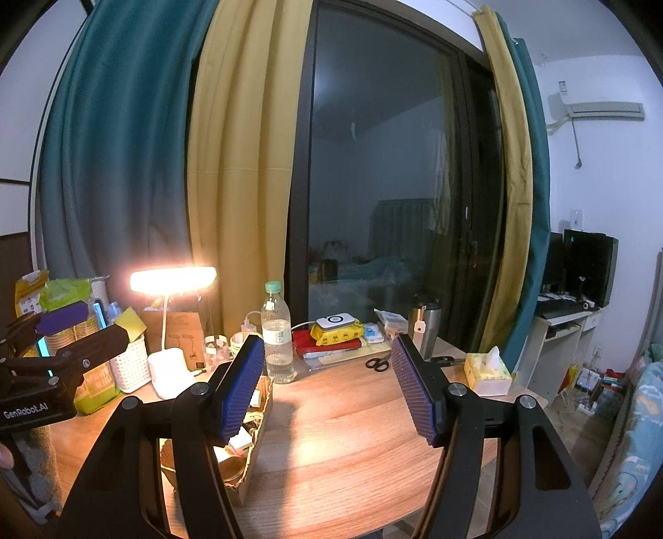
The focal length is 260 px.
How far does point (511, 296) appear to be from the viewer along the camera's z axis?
3.050 feet

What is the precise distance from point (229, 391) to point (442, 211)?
4.141 feet

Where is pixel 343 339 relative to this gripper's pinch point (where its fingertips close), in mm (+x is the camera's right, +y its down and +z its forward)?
(42, 149, 542)

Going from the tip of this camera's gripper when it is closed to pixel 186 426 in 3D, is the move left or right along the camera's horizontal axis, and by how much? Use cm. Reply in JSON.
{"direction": "left", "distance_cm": 4.3}

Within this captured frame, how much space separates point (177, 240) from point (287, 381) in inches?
17.03

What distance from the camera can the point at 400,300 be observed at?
3.598 ft

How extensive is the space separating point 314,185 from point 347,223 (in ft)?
0.582

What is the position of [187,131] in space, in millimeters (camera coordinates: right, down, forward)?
(-327, -327, 470)

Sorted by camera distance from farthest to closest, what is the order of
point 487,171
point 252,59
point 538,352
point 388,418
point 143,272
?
point 487,171 > point 538,352 > point 252,59 > point 388,418 > point 143,272

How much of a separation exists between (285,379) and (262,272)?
0.939ft

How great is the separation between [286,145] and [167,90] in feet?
1.295

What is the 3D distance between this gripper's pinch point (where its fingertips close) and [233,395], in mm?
61

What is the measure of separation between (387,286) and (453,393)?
98.3 centimetres

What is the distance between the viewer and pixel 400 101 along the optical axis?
882mm

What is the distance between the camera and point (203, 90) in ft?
1.482

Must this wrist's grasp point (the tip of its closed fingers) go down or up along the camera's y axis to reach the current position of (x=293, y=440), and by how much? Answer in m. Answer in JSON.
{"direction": "down", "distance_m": 0.258}

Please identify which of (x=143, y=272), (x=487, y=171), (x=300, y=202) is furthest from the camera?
(x=487, y=171)

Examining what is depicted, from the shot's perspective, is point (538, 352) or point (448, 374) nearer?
point (448, 374)

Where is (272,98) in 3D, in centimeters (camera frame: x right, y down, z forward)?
(-13.8, -43.6, 53.3)

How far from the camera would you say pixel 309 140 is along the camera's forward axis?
28.03 inches

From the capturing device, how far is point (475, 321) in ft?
3.607

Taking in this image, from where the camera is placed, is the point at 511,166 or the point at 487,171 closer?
the point at 511,166

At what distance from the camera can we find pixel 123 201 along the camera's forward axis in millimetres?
483

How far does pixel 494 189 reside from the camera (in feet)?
3.280

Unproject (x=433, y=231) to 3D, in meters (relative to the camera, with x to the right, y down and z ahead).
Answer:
(0.506, -0.189, 1.135)

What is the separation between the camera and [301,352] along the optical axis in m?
0.648

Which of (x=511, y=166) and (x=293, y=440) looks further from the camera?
(x=511, y=166)
